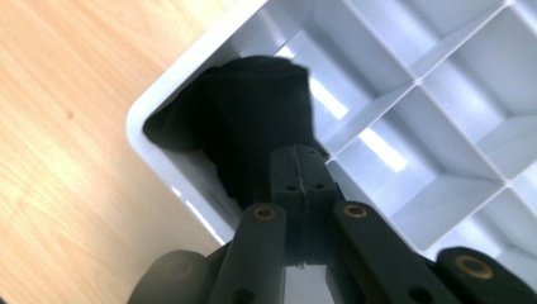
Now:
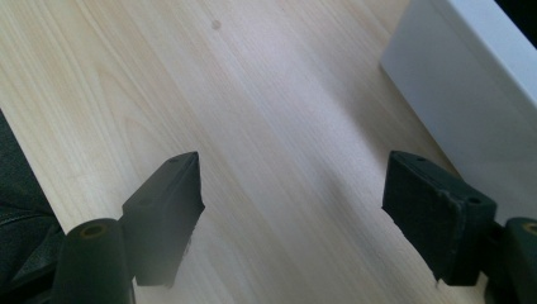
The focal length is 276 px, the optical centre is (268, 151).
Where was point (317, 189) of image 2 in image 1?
[174, 231]
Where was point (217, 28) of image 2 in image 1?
[71, 117]
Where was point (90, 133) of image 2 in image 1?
out of view
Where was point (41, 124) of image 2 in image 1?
out of view
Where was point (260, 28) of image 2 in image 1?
[105, 112]
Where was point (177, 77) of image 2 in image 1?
[51, 163]
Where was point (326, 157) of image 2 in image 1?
[176, 207]
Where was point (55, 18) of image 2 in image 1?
out of view
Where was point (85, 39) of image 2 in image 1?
out of view
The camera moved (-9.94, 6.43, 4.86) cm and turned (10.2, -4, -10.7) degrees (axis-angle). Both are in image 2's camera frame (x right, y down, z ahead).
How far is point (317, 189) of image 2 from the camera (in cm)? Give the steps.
Match in image 1: (174, 231)
Lens distortion: small
Without the rotation = (174, 231) rotated by (-10.2, 4, 10.7) degrees = (171, 266)
Disparity in x = 171 − 317 = -146 px
Pixels from centre = 171 − 268 = -97 px
Depth = (focal length × move right − pixels from centre × move ahead) / disparity = (276 × (-9.94) − (-97) × 4.86) / (-146) = (-2743.44 − (-471.42)) / (-146) = -2272.02 / (-146) = 15.6 cm
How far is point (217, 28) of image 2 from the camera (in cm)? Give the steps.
Match in image 1: (71, 117)
Lens distortion: small
Without the rotation = (71, 117) rotated by (-10.2, 4, 10.7) degrees = (106, 134)
Disparity in x = 106 − 217 = -111 px
Pixels from centre = 106 − 268 = -162 px
Depth = (focal length × move right − pixels from centre × move ahead) / disparity = (276 × (-9.94) − (-162) × 4.86) / (-111) = (-2743.44 − (-787.32)) / (-111) = -1956.12 / (-111) = 17.6 cm
